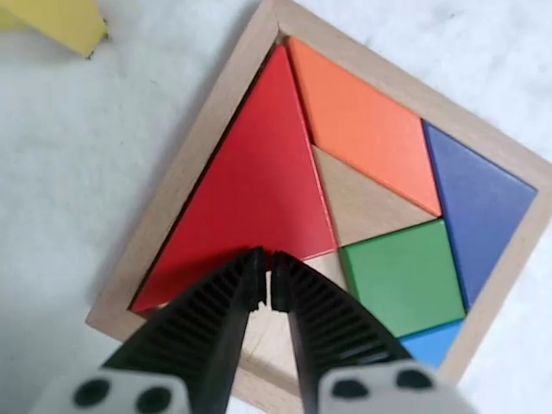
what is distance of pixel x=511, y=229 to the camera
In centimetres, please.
13.2 centimetres

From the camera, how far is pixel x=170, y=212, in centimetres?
12.5 centimetres

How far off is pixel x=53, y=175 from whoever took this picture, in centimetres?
12.8 centimetres

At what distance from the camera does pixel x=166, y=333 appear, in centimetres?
9.1 centimetres

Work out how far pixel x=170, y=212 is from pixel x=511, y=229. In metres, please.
0.113 metres

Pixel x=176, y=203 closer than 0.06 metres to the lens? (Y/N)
N

